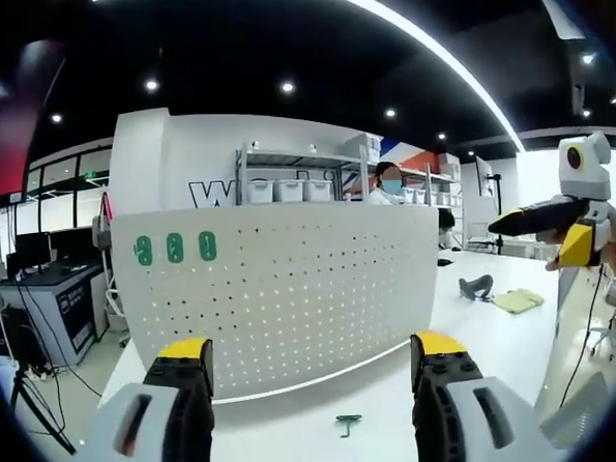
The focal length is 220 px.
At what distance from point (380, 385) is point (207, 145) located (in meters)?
2.872

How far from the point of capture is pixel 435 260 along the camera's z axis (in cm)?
52.6

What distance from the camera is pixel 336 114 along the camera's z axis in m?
3.093

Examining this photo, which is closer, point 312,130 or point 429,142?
point 312,130

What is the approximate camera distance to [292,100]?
272.0 centimetres

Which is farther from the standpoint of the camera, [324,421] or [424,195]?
[424,195]

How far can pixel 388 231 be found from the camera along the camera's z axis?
0.442 metres

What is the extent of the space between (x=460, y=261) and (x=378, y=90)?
257.3 centimetres

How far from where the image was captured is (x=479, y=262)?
1.208m

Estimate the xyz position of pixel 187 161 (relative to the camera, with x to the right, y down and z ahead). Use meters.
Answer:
(-1.483, -0.873, 2.319)

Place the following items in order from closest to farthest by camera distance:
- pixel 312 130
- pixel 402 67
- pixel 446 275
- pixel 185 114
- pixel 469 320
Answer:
pixel 469 320
pixel 446 275
pixel 402 67
pixel 185 114
pixel 312 130

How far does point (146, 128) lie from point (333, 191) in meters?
2.686

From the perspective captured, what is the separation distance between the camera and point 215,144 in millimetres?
2457

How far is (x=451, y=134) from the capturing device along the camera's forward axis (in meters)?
3.477

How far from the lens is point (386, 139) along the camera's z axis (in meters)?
3.659

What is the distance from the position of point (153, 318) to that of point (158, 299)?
0.119ft

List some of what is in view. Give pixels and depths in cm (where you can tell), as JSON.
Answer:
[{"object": "white perforated mounting plate", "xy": [282, 294], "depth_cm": 35.3}, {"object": "yellow-green cloth", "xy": [518, 299]}, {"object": "person", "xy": [388, 182], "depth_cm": 171.7}, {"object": "small green hook", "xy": [348, 425]}, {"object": "white table", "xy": [302, 444]}]

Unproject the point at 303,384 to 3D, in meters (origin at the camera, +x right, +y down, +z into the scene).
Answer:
(-0.009, 0.324, 0.380)
